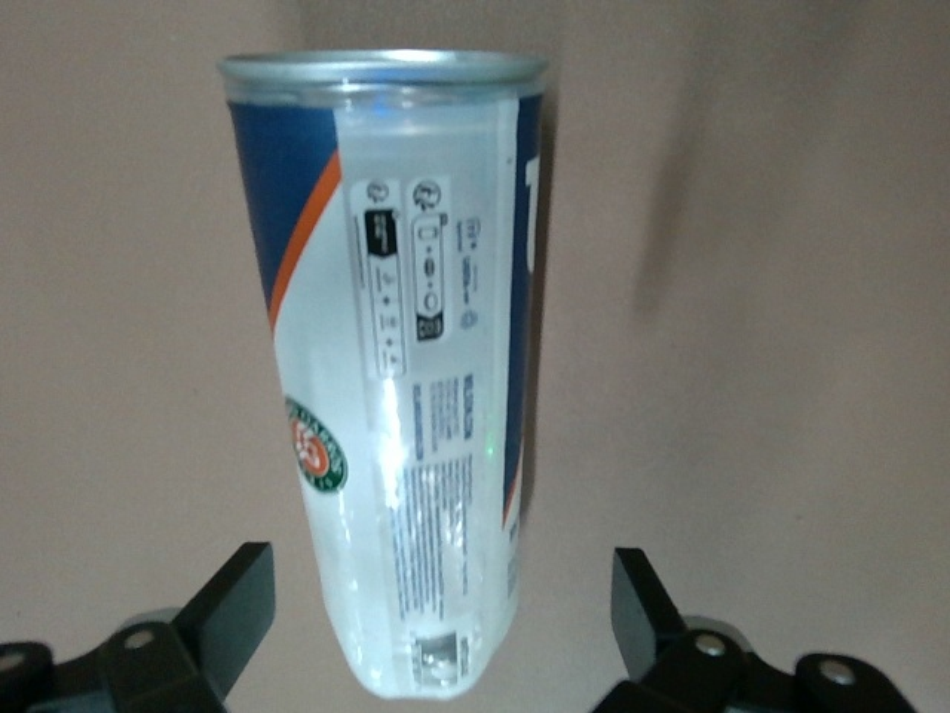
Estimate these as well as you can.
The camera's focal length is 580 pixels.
the move, not forward, that aims the claw at the can @ (403, 386)? A rough figure will do.
left 0 in, up 2 in
